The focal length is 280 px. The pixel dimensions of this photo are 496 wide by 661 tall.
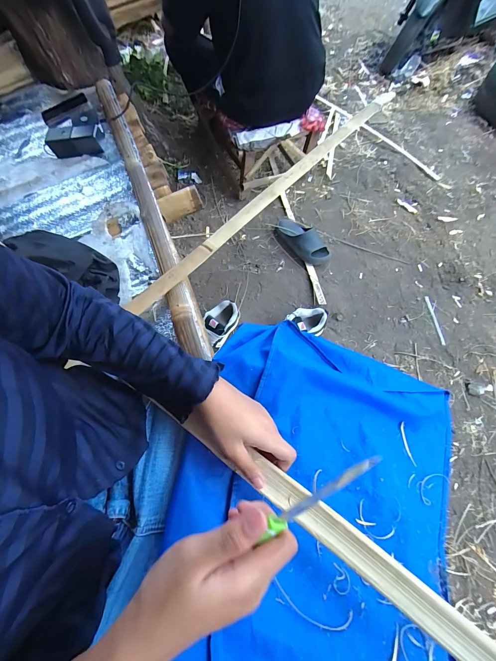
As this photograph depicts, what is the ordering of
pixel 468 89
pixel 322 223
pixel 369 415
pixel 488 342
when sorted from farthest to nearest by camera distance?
pixel 468 89 > pixel 322 223 > pixel 488 342 > pixel 369 415

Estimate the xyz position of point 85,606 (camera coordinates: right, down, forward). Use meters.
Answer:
(-0.151, 0.258, 0.264)

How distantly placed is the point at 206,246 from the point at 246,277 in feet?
2.034

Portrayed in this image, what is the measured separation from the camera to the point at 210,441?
0.328 metres

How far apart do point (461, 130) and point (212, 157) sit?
140.9 centimetres

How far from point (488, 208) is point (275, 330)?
1.613 metres

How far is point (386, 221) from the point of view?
1353mm

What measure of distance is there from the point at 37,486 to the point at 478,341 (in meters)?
1.385

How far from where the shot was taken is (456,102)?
1.743 meters

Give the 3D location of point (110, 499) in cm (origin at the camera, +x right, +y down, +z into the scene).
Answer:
(-14.7, 18.1, 30.3)

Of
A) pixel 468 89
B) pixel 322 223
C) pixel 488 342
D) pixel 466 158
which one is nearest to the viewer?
pixel 488 342

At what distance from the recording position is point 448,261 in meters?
1.263

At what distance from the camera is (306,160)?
0.663 m

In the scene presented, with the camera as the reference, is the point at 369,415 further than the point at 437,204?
No

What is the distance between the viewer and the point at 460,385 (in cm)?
104.6

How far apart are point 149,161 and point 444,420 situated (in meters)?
0.945

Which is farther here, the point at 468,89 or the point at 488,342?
the point at 468,89

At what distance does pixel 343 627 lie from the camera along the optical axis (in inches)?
11.47

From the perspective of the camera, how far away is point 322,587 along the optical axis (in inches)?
12.23

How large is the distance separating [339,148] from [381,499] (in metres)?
1.751

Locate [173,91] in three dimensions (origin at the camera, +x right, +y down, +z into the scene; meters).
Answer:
(-0.391, -1.253, 1.487)

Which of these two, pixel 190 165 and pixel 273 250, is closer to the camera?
pixel 273 250

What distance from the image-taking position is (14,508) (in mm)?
186
